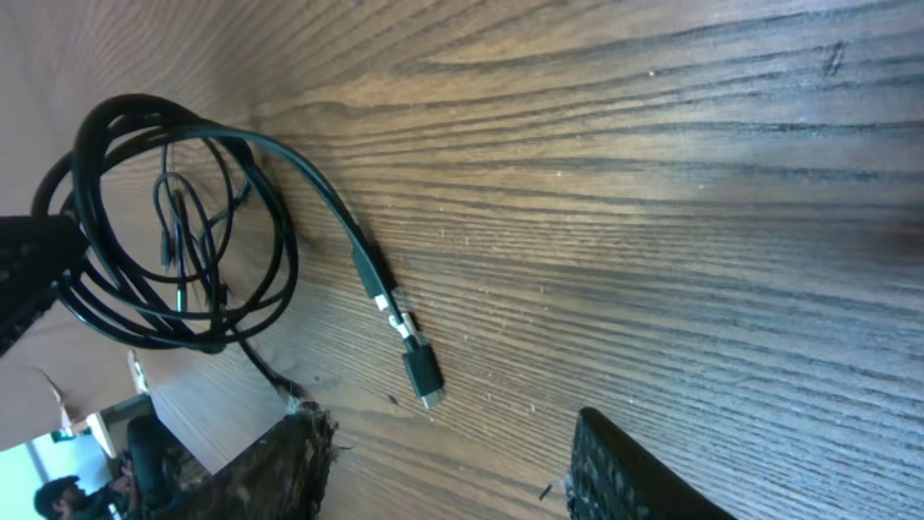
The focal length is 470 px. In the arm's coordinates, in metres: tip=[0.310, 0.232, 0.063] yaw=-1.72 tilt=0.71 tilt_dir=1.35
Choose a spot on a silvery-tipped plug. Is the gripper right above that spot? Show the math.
Silvery-tipped plug: pixel (420, 379)
Spot straight below the gripper: (609, 304)
Offset right in the picture ≈ -0.081 m
Offset up in the picture ≈ -0.065 m
Picture right, in the arm's axes = (cos(yaw), sin(yaw)) = (cos(-1.72), sin(-1.72)) = (-0.149, -0.989)
Picture up, in the arm's axes = (-sin(yaw), cos(yaw)) = (0.989, -0.149)
Move = offset right · picture right + offset up · picture up = -0.081 · (-0.149, -0.989) + (-0.065) · (0.989, -0.149) = (-0.052, 0.090) m
New position = tip + move = (0.310, 0.232) + (-0.052, 0.090) = (0.258, 0.322) m
Distance to move = √((-0.052)² + 0.090²) = 0.104 m
Lined up (within 0.02 m)? 0.104 ≥ 0.02, so no
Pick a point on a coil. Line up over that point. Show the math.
Coil: pixel (159, 217)
Spot straight below the gripper: (609, 304)
Offset right in the picture ≈ -0.410 m
Offset up in the picture ≈ -0.055 m (as if seen from straight overhead; perspective puts the point's pixel above the landing spot)
Picture right, in the arm's axes = (cos(yaw), sin(yaw)) = (cos(-1.72), sin(-1.72)) = (-0.149, -0.989)
Picture up, in the arm's axes = (-sin(yaw), cos(yaw)) = (0.989, -0.149)
Move = offset right · picture right + offset up · picture up = -0.410 · (-0.149, -0.989) + (-0.055) · (0.989, -0.149) = (0.007, 0.414) m
New position = tip + move = (0.310, 0.232) + (0.007, 0.414) = (0.317, 0.646) m
Distance to move = √(0.007² + 0.414²) = 0.414 m
Lined up already (within 0.02 m)? 0.414 ≥ 0.02, so no
